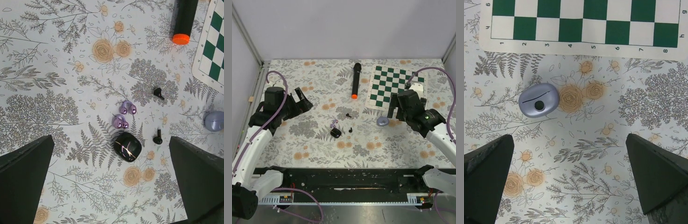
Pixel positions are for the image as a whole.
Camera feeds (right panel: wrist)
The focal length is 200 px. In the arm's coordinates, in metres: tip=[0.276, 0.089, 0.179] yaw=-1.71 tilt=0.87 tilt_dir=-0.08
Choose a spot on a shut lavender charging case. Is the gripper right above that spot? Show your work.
Shut lavender charging case: at (538, 100)
Where the gripper would land: (579, 124)
Error right in the picture ≈ -0.060 m
Error up in the picture ≈ 0.038 m
Picture right, in the arm's axes = (cos(yaw), sin(yaw)) = (cos(-1.71), sin(-1.71)) = (-0.139, -0.990)
Picture up, in the arm's axes = (-sin(yaw), cos(yaw)) = (0.990, -0.139)
Move = error right × picture right + error up × picture up = -0.060 × (-0.139, -0.990) + 0.038 × (0.990, -0.139) = (0.046, 0.054) m
Goal = tip + move = (0.276, 0.089) + (0.046, 0.054) = (0.322, 0.143) m
Distance to move = √(0.046² + 0.054²) = 0.071 m
Lined up (within 0.02 m)? 0.071 ≥ 0.02, so no
